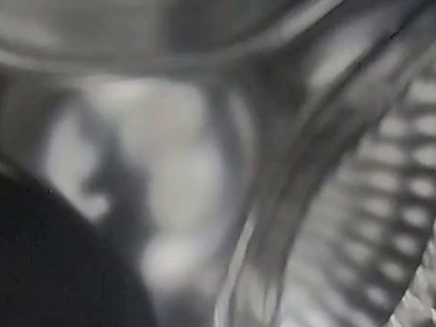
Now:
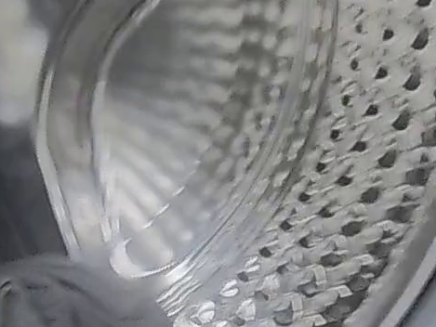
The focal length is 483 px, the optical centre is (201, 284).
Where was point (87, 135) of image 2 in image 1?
[276, 288]
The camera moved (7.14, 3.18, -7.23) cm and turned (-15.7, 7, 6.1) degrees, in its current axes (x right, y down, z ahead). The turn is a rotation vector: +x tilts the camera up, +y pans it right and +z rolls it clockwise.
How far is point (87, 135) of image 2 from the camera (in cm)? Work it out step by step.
In image 1: (276, 288)
Lens distortion: too large to triangulate
Depth ~ 28.9 cm
